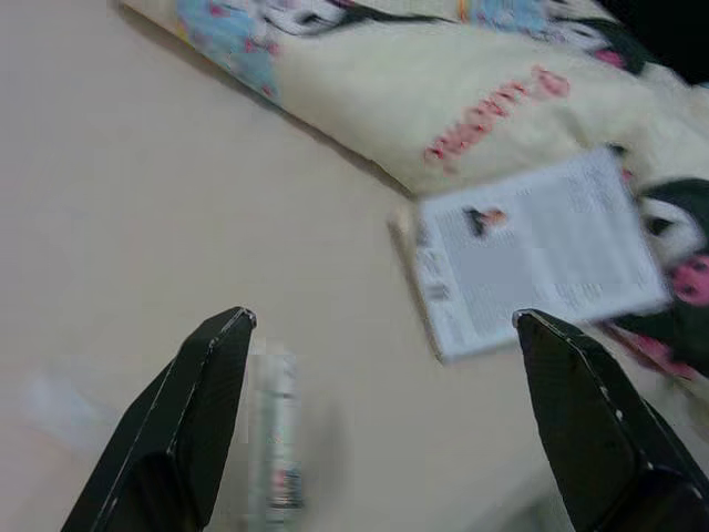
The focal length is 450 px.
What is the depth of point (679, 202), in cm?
37.6
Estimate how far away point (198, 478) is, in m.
0.074
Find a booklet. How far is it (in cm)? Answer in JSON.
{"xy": [532, 267], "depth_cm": 39.4}
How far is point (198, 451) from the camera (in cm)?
7.5
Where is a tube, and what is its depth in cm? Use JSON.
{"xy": [278, 444], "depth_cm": 32.8}
